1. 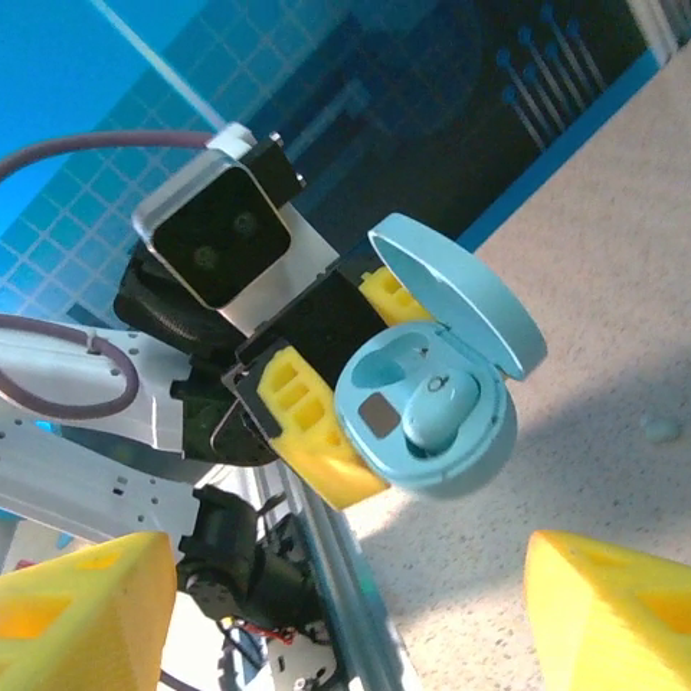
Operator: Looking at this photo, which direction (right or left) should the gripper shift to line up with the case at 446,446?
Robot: right
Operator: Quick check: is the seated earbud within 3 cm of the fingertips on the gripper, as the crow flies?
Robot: no
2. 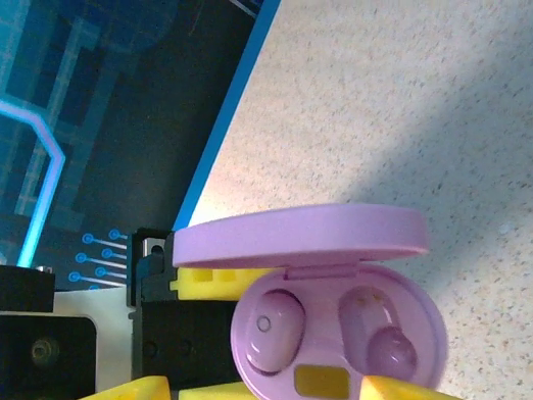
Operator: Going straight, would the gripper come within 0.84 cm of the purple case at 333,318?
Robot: no
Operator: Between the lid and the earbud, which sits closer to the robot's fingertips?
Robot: earbud
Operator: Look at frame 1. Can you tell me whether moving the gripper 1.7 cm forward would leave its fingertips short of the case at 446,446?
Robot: yes
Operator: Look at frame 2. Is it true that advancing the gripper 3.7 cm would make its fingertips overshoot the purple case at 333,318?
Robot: yes
